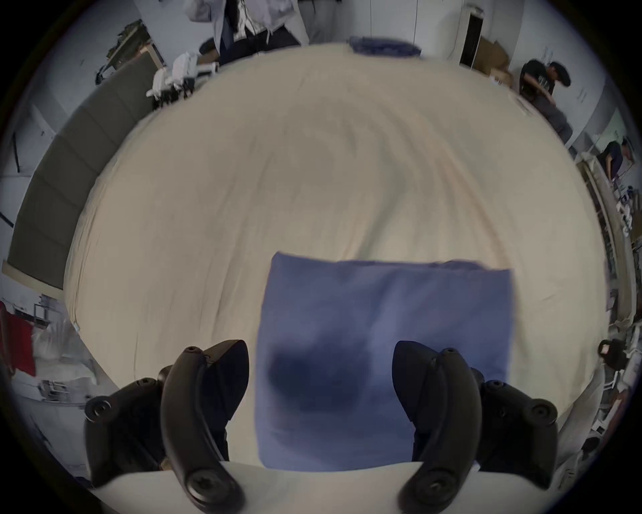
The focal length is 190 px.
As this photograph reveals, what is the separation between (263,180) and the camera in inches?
8.78

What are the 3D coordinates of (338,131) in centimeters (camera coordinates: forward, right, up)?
(23.8, 2.5, 18.5)

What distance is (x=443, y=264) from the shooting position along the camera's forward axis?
0.574ft

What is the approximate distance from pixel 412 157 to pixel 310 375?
283 mm

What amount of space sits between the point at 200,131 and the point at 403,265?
44.9 centimetres

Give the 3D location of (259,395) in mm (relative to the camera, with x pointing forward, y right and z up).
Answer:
(153, -63, -139)

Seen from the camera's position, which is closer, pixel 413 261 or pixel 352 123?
pixel 413 261

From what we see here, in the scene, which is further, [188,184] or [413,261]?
[188,184]

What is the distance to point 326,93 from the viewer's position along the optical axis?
0.914 feet

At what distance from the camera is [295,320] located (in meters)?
0.17

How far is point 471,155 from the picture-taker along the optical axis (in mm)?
212

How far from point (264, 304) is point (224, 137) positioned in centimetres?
29.8

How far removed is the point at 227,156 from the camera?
24.8 centimetres

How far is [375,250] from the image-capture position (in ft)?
0.61

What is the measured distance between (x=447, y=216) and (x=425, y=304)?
106mm

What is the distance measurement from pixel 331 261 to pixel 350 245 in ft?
0.08

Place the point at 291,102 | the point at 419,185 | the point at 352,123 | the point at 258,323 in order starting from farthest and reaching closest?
the point at 291,102
the point at 352,123
the point at 419,185
the point at 258,323

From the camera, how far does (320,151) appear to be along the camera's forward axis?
0.750 feet

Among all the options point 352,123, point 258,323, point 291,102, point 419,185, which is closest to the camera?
point 258,323

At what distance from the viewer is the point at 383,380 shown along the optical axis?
0.14 metres

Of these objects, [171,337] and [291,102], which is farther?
[291,102]

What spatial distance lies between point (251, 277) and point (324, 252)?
8.0cm

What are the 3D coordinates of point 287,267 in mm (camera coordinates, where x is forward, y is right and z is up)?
(188, -34, -9)
